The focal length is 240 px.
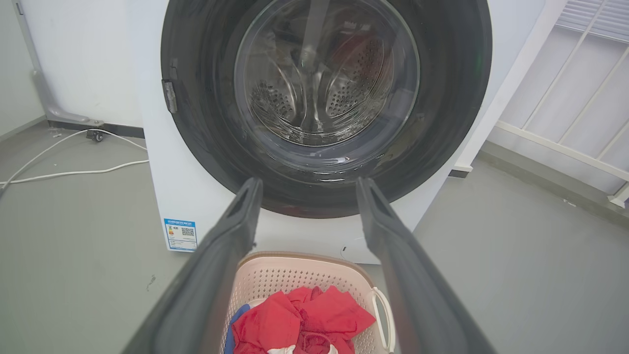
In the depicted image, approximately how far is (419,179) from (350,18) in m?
0.304

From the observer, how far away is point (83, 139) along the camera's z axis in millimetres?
976

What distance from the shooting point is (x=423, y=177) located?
1.503 ft

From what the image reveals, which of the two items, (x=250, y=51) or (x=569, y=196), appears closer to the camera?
(x=250, y=51)

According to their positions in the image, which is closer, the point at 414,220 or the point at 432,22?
the point at 432,22

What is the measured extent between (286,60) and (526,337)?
917mm

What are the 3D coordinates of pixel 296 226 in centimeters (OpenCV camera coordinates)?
(-4.2, 13.7, 58.0)

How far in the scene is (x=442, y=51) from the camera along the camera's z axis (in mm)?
349

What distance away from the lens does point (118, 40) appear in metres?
0.827

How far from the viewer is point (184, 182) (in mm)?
489

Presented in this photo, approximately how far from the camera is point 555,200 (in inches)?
51.16

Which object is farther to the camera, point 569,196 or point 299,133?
point 569,196

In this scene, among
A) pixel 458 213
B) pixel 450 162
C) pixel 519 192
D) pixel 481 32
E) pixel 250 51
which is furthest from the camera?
pixel 519 192

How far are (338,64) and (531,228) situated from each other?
1192 millimetres

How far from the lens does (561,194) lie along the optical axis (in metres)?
1.355

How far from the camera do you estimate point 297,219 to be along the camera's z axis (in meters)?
0.565

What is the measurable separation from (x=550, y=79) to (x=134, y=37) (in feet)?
6.407

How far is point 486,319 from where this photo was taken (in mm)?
642

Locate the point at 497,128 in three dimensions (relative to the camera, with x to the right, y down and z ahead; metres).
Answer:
(1.262, -0.286, 1.628)

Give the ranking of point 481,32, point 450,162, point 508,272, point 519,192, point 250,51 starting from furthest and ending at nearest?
point 519,192 > point 508,272 > point 450,162 > point 250,51 > point 481,32

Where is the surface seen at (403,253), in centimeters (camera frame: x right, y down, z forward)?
(2.4, 2.3, 6.5)

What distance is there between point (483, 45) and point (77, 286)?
914mm

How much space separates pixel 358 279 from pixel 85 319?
1.901ft
